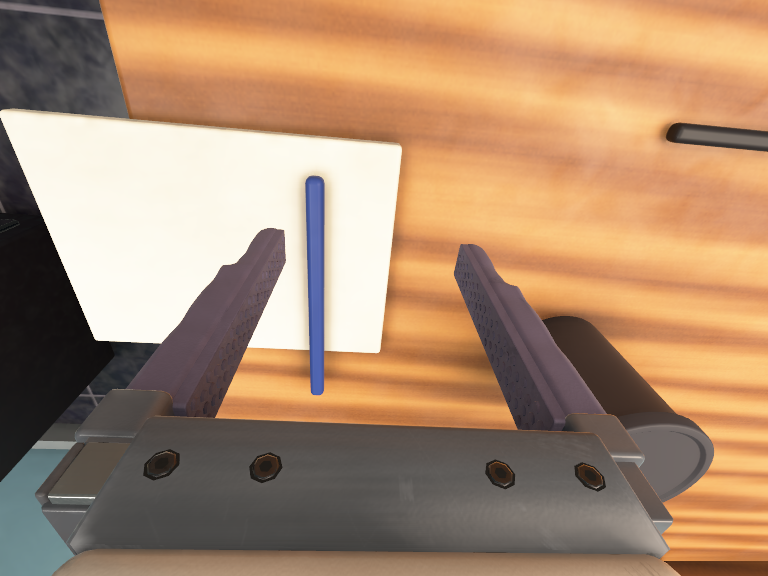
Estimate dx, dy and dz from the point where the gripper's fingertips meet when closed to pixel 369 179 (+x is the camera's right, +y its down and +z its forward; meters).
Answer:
(-0.003, -0.049, 0.046)

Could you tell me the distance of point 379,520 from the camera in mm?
49

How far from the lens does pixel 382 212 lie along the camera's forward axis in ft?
0.74

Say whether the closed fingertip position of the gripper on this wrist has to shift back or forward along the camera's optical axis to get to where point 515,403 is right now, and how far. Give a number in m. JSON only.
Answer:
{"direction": "back", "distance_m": 0.068}

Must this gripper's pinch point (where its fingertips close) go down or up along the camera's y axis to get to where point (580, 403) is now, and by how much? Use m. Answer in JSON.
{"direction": "down", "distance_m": 0.045}

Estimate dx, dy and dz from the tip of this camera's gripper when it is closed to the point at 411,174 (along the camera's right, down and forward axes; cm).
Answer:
(2.3, -5.6, 5.7)

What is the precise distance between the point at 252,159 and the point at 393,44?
0.10 metres

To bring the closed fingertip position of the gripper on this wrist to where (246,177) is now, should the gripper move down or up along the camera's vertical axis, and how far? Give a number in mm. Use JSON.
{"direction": "up", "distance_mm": 49}

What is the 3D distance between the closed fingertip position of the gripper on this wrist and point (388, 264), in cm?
7.8

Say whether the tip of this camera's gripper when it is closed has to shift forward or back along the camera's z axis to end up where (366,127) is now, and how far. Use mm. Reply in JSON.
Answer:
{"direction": "forward", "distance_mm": 42}

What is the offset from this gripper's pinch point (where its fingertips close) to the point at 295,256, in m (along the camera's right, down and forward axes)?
(-0.054, -0.005, 0.071)

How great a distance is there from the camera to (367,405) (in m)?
0.33

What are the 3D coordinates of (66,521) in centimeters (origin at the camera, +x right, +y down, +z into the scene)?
(-5.1, 3.8, 5.7)

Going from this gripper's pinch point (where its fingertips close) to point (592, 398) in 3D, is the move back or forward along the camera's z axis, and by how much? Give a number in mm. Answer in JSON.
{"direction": "back", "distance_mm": 80}

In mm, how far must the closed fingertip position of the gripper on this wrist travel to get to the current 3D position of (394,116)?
93

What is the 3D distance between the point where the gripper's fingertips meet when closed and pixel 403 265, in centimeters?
9.3

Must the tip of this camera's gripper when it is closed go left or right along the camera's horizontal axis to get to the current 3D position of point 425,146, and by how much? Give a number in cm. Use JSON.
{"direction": "right", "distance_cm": 3.1}

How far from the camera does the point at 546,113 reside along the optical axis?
0.21 m

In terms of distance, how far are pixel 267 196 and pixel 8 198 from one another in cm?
121.8

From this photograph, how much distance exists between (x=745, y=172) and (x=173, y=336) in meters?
0.34
